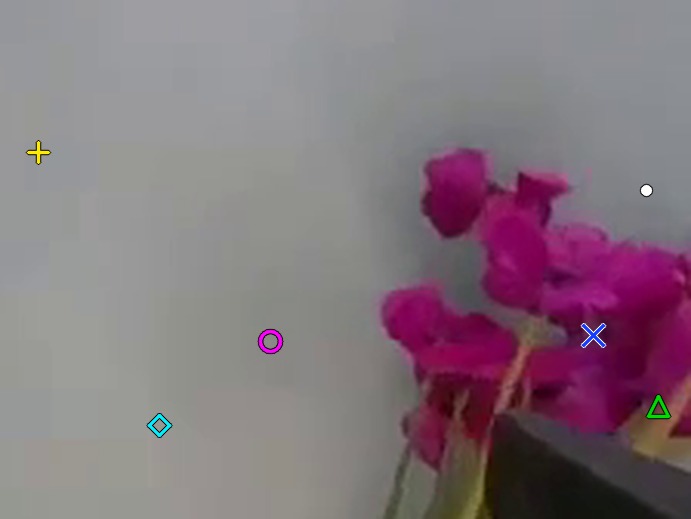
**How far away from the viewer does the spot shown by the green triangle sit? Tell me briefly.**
24.9 centimetres, roughly.

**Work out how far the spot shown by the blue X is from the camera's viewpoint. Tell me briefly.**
Roughly 25.0 centimetres.

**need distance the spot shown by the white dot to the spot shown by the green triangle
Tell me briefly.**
Roughly 5.8 centimetres in a straight line.

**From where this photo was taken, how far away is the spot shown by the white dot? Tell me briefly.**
I'd say 27.7 centimetres.

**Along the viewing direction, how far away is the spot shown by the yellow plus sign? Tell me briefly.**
About 27.6 centimetres from the camera.

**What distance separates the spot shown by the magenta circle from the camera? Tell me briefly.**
28.1 centimetres from the camera.

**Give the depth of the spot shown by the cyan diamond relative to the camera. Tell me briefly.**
It's 28.4 centimetres away.

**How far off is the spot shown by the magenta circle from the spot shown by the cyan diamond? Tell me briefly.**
Around 4.0 centimetres, point to point.

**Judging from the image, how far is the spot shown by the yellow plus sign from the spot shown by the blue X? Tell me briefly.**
Looks like 15.1 centimetres.

